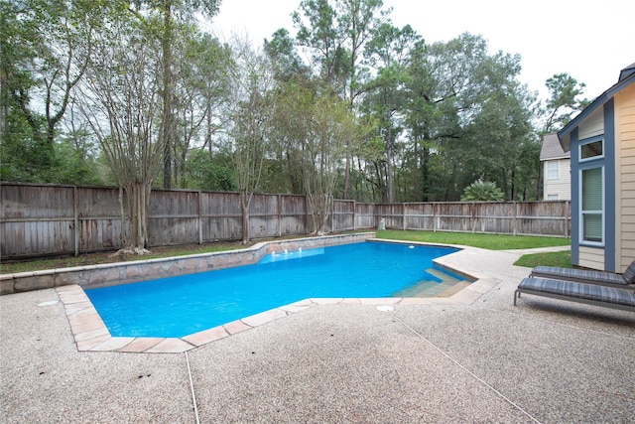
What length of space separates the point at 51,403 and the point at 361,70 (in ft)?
59.1

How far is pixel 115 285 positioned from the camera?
5.33 metres

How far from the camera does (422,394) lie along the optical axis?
1818 millimetres

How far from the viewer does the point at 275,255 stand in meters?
8.98

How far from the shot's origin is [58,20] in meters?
5.41

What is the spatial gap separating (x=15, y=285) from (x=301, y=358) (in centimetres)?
495

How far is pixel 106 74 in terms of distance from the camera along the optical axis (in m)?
5.89

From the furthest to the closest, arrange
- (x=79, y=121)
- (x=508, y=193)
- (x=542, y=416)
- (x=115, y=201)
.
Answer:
(x=508, y=193) → (x=79, y=121) → (x=115, y=201) → (x=542, y=416)

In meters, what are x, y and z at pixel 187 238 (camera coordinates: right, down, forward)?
(-3.99, 0.82, 8.33)

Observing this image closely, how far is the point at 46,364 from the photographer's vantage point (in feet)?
7.27

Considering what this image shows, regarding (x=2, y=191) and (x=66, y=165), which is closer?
(x=2, y=191)

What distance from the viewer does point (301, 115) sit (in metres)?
10.4

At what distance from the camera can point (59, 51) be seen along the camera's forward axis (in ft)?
18.9

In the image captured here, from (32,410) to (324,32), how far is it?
61.8ft

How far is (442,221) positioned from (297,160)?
7.93 metres

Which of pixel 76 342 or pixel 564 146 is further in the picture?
pixel 564 146

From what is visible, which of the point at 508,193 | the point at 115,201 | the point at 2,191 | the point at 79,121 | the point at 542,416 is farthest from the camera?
the point at 508,193

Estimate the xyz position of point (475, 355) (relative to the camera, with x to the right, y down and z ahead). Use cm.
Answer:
(133, 121, 230)

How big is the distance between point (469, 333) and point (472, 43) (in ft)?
73.9

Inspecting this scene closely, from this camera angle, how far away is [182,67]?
6.72m

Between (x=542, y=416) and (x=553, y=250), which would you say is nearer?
(x=542, y=416)

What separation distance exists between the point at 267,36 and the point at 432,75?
11.7 metres

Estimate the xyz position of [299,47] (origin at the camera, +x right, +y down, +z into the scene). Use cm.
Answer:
(-110, -990, 1639)
